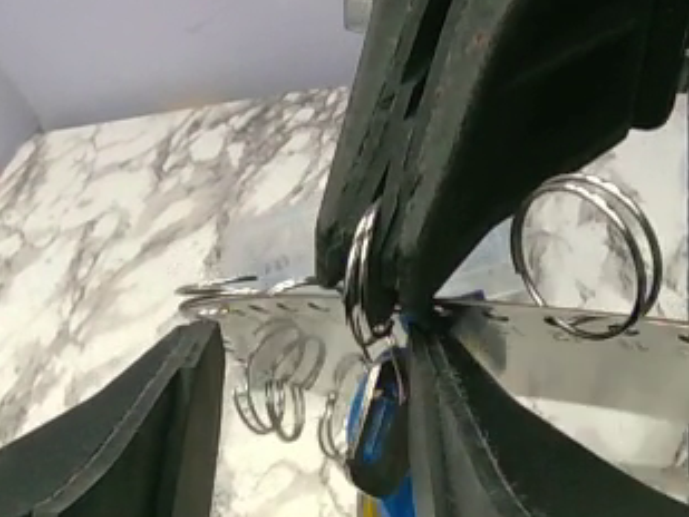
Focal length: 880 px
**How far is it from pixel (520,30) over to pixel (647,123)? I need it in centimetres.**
5.7 cm

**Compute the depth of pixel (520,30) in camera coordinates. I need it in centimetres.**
13.5 cm

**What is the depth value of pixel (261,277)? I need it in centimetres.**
65.1 cm

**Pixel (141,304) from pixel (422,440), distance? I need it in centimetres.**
58.7 cm

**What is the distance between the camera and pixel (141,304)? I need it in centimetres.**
68.7 cm

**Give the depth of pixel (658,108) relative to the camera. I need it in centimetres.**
17.7 cm

